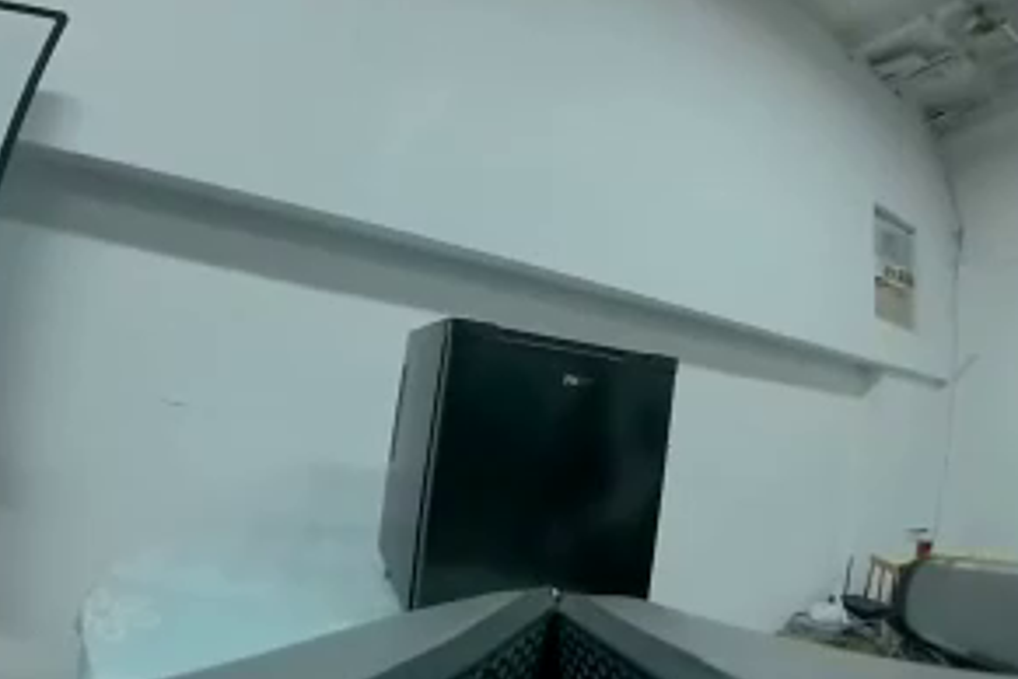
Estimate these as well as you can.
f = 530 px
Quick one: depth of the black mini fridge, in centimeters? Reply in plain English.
Around 76.6 cm.

